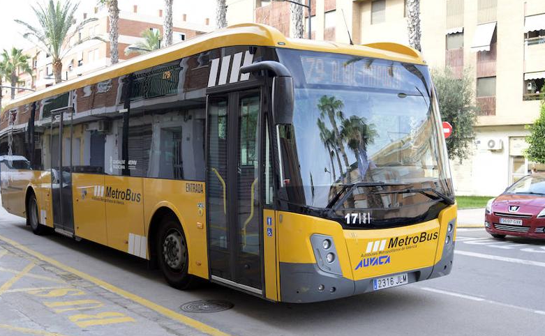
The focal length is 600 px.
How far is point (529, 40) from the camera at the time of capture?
30786mm

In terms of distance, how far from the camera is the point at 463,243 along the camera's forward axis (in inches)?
540

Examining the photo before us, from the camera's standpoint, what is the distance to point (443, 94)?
2755 centimetres

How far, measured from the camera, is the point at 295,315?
6.86 meters

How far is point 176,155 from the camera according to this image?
7674mm

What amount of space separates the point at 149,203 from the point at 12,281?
226 cm

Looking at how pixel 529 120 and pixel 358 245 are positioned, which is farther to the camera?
pixel 529 120

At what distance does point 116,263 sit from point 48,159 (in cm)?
328

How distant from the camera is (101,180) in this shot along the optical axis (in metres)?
9.73

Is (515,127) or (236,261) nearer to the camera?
(236,261)

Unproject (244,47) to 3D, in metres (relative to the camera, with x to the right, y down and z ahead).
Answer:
(-0.31, -1.33, 6.57)

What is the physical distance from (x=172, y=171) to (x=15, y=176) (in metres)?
8.10

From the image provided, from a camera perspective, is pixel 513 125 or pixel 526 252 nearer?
pixel 526 252

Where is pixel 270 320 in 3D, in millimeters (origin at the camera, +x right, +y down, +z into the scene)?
(-27, 1695, 6651)

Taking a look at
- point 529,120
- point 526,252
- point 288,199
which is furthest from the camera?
point 529,120

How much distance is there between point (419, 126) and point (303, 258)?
7.54ft

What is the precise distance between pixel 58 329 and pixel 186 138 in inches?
107

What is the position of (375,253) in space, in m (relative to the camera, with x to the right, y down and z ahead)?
(1.08, 0.89, 6.30)

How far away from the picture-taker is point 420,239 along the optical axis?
22.1 feet

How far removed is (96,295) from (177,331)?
2.00 metres

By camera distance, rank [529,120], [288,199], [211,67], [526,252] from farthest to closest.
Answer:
[529,120] → [526,252] → [211,67] → [288,199]

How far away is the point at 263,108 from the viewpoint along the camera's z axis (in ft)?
20.4

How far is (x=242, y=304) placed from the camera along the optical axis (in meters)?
7.32
